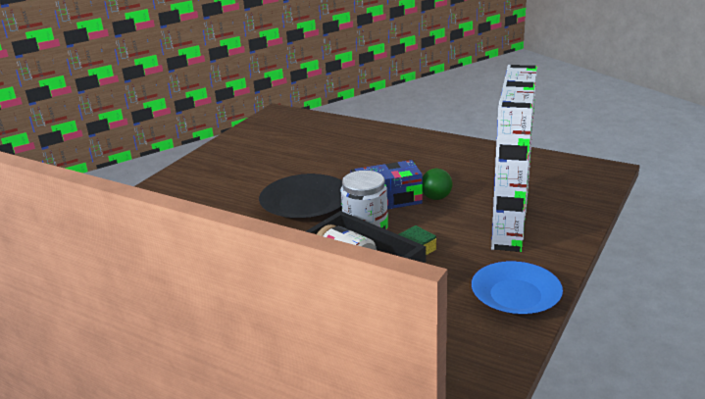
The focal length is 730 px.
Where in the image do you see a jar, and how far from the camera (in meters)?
[366, 197], 1.366 meters

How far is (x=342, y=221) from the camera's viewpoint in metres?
1.358

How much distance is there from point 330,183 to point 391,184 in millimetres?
167

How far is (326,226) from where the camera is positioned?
130.0 cm

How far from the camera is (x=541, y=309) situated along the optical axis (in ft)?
3.836

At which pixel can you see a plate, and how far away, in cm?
(302, 195), 157.6 cm

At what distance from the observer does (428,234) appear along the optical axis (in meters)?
1.358

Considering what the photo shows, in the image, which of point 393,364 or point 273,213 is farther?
point 273,213

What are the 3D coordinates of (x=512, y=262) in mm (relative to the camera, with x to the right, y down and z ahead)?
(282, 111, 1287)

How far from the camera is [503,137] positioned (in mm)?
1248

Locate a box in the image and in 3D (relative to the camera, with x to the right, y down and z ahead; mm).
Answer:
[513, 157], at (278, -73, 1261)

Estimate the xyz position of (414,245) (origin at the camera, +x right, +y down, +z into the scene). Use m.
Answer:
(0.106, 0.079, 1.249)

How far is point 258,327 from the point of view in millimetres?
710

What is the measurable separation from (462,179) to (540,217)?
0.219 meters

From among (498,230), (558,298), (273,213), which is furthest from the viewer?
(273,213)

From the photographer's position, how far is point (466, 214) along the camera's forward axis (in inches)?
58.25

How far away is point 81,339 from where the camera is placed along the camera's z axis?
901mm

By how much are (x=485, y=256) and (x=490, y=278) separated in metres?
0.086

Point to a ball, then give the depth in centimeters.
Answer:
(436, 183), 149.5 centimeters

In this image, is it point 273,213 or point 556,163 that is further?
point 556,163

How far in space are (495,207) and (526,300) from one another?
0.187m
